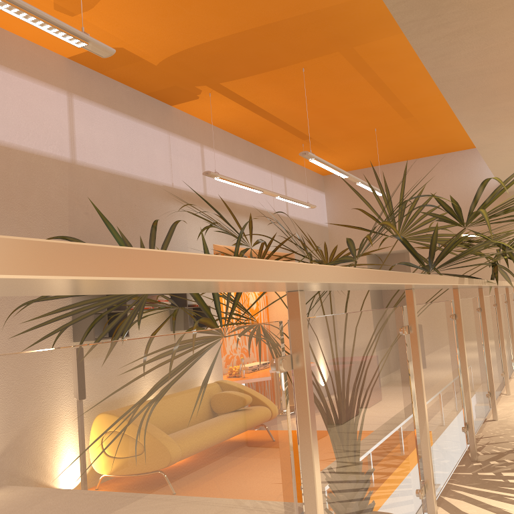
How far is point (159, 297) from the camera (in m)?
6.467
